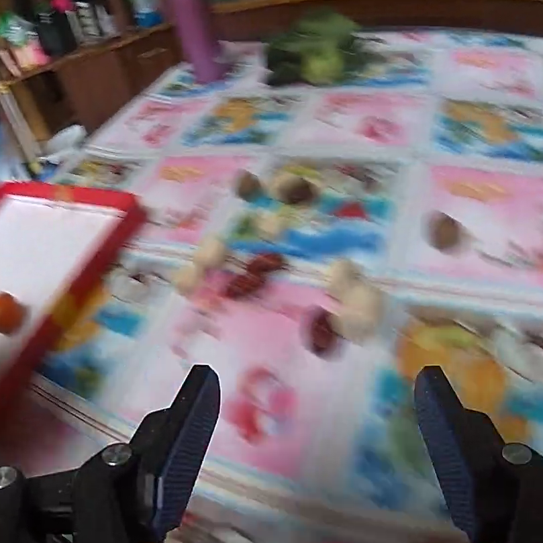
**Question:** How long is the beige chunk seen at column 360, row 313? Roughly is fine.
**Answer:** About 3 cm

